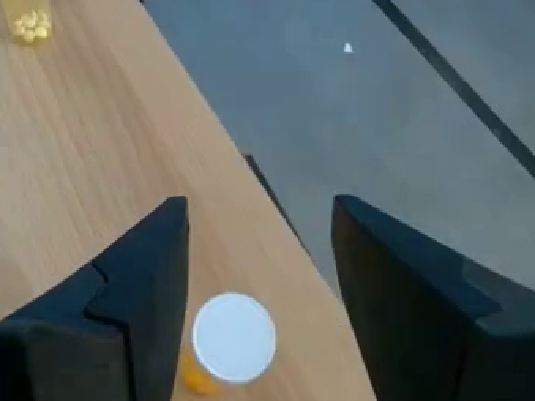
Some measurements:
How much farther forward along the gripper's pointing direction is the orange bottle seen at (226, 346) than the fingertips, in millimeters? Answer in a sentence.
Depth-wise, along the approach, the orange bottle seen at (226, 346) lies in front of the fingers by 26 millimeters.
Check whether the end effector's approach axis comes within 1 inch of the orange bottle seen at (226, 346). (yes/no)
No
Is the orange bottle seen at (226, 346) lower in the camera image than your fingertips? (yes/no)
Yes.
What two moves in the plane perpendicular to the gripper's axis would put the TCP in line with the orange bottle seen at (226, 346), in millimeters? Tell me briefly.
Move 9 millimeters left and 61 millimeters down.
